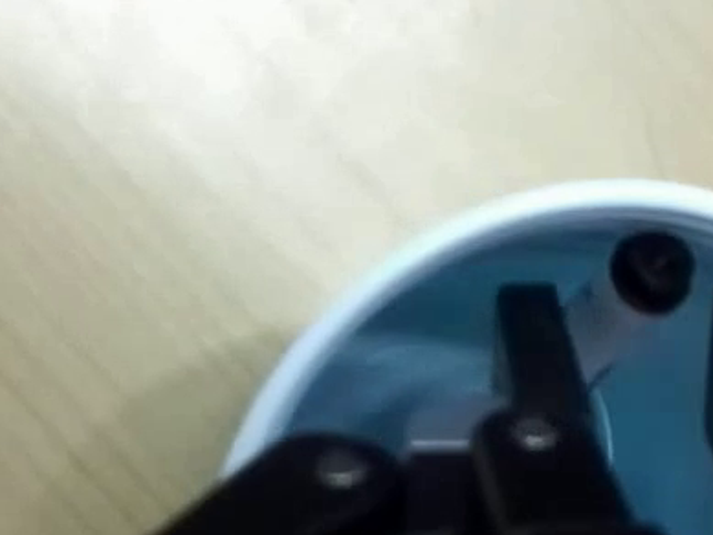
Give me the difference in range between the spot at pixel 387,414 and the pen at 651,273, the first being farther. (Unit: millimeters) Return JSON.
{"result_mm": 52}
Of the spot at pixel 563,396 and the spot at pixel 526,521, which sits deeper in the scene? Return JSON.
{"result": "spot at pixel 563,396"}
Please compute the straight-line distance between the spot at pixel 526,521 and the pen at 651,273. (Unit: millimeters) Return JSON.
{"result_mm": 73}
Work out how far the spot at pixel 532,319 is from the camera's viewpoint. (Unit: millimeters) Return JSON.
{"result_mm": 155}
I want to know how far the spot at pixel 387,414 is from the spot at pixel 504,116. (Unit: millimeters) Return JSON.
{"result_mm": 79}
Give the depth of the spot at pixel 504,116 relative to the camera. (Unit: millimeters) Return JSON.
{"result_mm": 276}
